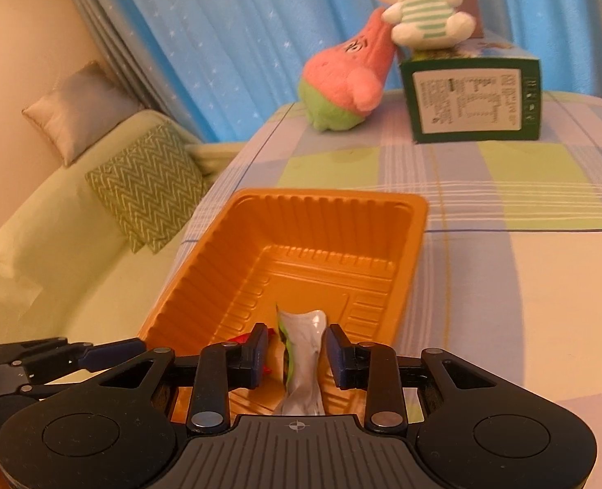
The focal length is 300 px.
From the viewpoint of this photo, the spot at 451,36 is 29cm away.
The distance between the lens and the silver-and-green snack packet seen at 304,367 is 23cm.
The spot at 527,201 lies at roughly 28cm from the camera.
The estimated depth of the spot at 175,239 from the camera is 107cm.
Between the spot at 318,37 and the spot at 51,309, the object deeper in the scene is the spot at 51,309.
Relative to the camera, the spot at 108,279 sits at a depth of 106cm.
